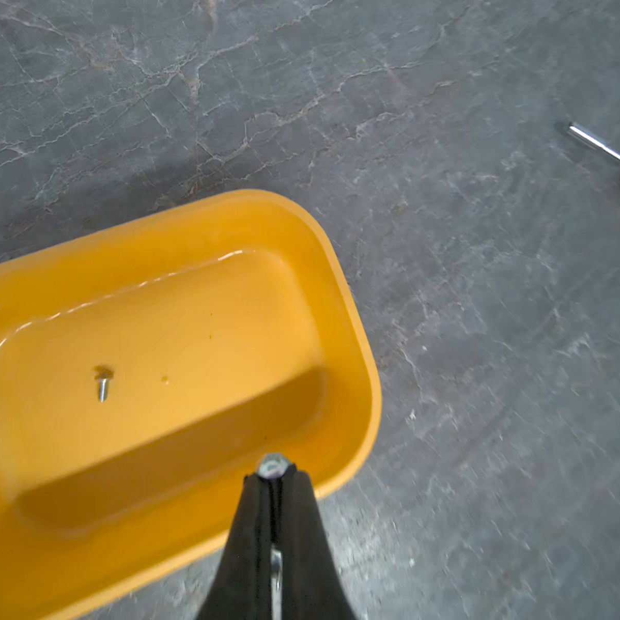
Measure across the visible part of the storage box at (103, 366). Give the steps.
Physical span ≈ 16.8 cm
Edges: (63, 244), (170, 572)
Apparent span = sqrt((170 - 63)^2 + (572 - 244)^2) = 345 px
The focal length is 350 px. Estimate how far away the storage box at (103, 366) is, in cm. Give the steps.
Distance from the camera = focal length * physical span / apparent span = 350 * 16.8 / 345 = 17.0 cm
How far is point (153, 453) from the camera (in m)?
0.23
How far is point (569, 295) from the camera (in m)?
0.29
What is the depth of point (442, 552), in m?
0.25
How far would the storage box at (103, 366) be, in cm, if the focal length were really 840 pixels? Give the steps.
Distance from the camera = focal length * physical span / apparent span = 840 * 16.8 / 345 = 40.9 cm
